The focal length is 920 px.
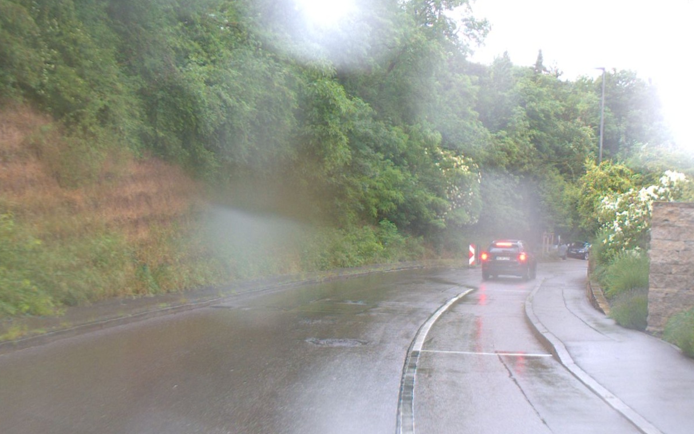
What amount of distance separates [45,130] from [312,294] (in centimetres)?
1768

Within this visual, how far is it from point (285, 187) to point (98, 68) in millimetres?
14723

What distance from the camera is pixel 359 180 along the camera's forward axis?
46.5m

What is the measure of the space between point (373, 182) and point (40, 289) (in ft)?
99.2

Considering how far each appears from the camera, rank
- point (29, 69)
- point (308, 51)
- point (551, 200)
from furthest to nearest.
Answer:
point (551, 200), point (308, 51), point (29, 69)

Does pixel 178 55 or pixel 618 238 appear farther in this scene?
pixel 178 55

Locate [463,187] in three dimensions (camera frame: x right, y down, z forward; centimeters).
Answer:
(659, -159, 5217)

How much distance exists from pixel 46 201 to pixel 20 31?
10.5ft

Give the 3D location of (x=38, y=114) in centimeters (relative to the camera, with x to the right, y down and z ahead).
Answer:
(-678, -213, 2043)

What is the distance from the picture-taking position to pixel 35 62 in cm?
1846

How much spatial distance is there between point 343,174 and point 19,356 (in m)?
30.6

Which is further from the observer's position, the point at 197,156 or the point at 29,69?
the point at 197,156

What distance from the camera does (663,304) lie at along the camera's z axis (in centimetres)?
1519

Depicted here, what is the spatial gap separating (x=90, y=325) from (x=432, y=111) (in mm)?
43260

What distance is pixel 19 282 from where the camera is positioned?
1497 cm

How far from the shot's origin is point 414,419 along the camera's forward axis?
7926 millimetres

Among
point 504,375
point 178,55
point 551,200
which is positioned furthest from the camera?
point 551,200

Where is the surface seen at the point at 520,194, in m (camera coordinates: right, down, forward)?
(10.84, -1.37, 57.51)

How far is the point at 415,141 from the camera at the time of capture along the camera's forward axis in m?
52.5

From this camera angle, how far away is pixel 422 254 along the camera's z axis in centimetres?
4948

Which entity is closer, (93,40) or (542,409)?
(542,409)

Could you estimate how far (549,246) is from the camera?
67.4 meters

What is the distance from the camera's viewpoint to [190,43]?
100 feet
